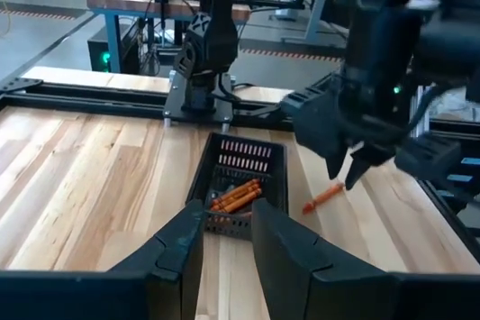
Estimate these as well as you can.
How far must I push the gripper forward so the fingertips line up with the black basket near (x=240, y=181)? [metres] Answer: 0.297 m in the pointing direction.
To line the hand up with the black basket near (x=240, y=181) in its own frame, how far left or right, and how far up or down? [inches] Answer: Go 1.7 in to the right and 4.5 in down.
